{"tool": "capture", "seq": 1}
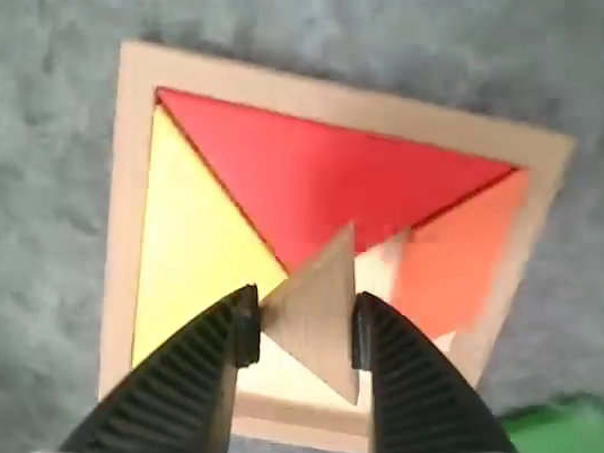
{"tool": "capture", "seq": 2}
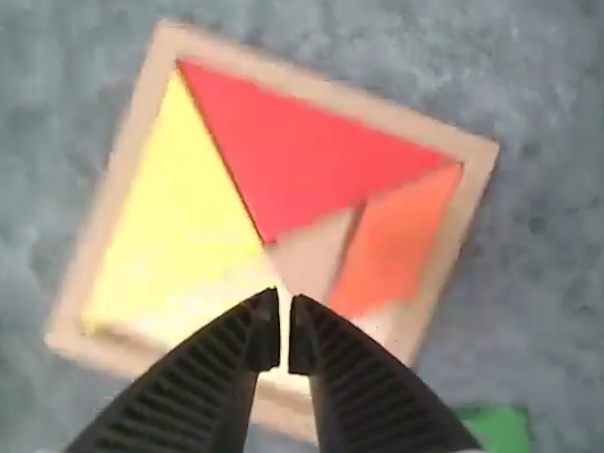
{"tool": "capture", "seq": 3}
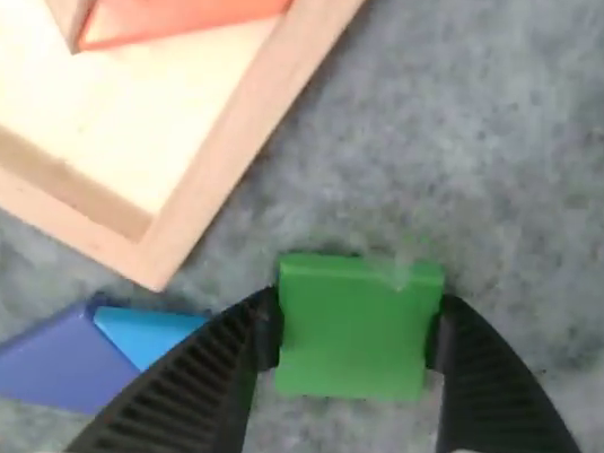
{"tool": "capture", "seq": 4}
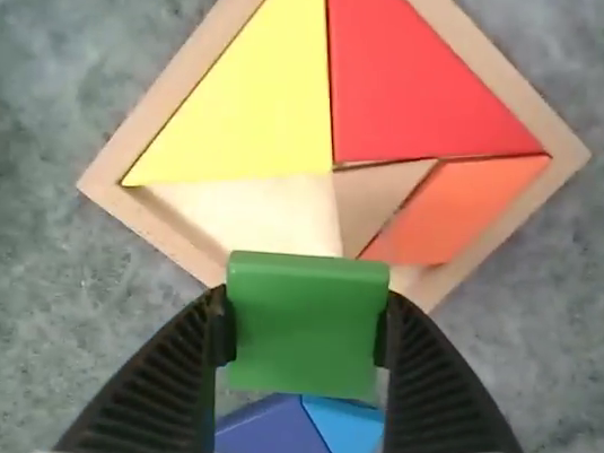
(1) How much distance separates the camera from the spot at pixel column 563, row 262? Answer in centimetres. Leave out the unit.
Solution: 19.1
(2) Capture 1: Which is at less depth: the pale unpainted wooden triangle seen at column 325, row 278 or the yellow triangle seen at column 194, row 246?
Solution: pale unpainted wooden triangle
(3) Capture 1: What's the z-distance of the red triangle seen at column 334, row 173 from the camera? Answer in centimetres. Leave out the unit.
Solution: 14.2
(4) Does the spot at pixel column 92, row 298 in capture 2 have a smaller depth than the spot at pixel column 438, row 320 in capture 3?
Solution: No
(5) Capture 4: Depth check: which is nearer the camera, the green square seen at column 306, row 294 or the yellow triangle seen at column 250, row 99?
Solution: green square
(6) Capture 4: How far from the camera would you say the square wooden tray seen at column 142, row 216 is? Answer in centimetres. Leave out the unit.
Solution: 17.0
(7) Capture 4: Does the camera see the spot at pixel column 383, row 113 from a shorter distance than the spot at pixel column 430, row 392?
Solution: No
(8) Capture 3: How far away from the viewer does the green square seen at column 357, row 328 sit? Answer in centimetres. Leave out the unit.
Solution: 11.5
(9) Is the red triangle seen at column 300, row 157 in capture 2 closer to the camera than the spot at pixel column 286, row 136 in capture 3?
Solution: No
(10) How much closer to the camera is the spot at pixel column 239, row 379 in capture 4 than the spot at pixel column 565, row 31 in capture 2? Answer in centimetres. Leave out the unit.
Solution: 4.2
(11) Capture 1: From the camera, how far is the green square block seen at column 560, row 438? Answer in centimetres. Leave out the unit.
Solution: 17.4
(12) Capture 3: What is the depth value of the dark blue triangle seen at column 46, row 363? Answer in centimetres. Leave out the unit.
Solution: 12.5
